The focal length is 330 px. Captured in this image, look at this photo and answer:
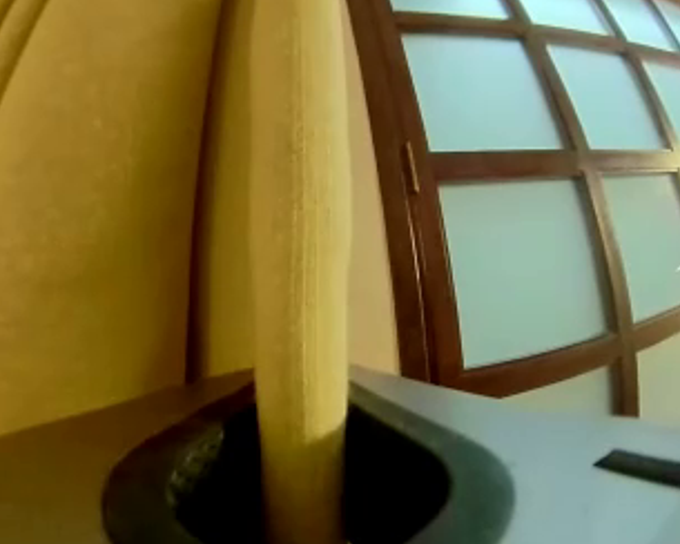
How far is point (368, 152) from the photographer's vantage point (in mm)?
394

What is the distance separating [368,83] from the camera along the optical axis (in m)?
0.407

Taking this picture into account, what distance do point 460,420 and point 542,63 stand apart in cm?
63.3

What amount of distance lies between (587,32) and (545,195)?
1.401 feet

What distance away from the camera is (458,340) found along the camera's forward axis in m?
0.394

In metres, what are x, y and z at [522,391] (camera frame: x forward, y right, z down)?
(0.402, 0.224, 0.153)

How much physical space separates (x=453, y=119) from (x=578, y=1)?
52.7cm

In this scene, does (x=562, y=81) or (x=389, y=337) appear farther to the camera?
(x=562, y=81)

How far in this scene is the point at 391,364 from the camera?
1.214 feet

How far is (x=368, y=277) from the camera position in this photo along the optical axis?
37.7 centimetres

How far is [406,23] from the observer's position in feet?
1.443

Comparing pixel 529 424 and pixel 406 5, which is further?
pixel 406 5

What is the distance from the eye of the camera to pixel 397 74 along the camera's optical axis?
420 millimetres

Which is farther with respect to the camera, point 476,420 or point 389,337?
point 389,337

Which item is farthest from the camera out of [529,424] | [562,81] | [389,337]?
[562,81]

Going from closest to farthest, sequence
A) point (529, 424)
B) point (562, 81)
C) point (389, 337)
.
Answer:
1. point (529, 424)
2. point (389, 337)
3. point (562, 81)

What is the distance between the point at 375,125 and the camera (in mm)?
401

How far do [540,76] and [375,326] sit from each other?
48.7cm

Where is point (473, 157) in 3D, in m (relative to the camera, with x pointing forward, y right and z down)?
(0.427, 0.186, -0.149)

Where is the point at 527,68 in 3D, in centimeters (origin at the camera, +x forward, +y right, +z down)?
(46.2, 32.7, -32.1)

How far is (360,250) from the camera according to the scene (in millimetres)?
379

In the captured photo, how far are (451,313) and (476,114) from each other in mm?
282

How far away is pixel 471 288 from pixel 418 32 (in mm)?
399
